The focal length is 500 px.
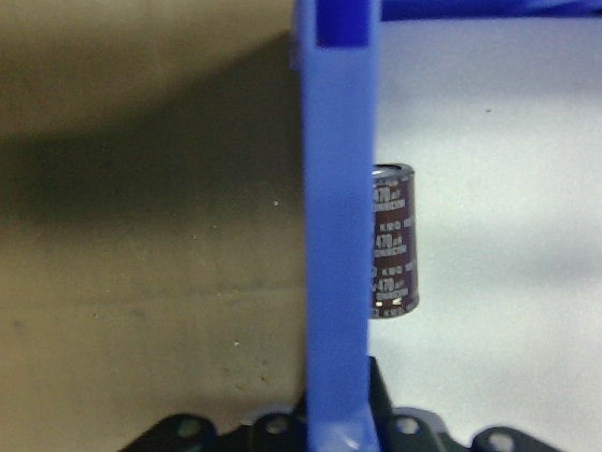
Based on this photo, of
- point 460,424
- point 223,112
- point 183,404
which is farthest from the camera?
point 183,404

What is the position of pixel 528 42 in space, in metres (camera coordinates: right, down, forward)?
(0.098, -0.079, 0.216)

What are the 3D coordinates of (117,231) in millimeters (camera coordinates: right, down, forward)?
(-87, 3, 235)

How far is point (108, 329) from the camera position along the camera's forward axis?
0.249 m

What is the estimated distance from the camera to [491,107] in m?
0.224

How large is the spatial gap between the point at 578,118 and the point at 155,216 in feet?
0.659

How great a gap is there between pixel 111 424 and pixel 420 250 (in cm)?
18.6

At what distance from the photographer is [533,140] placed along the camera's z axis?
23.0 cm

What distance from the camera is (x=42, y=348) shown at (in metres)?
0.249

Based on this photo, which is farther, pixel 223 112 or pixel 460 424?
pixel 223 112

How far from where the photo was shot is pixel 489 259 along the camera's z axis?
0.246 metres

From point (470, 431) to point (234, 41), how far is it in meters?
0.177

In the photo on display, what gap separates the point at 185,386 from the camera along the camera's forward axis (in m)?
0.261

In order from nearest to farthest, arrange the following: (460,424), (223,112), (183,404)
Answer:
(460,424) < (223,112) < (183,404)

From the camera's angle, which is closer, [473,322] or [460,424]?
[460,424]

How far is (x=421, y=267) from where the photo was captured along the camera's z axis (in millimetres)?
244

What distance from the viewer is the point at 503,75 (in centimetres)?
22.0

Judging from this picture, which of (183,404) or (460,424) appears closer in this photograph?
(460,424)

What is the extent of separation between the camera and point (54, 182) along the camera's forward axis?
8.90 inches

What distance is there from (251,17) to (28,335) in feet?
0.612

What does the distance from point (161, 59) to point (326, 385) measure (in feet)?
0.551

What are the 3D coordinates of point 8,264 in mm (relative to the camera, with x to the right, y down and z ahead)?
(-139, 18, 235)
